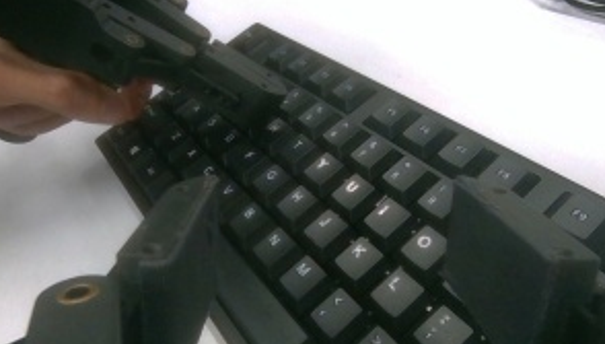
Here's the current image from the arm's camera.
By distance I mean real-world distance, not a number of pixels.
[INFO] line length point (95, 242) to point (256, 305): 114 mm.
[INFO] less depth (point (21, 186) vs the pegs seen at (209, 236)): Not in frame.
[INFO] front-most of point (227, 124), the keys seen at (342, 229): The keys seen at (342, 229).
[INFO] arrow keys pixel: Not in view.
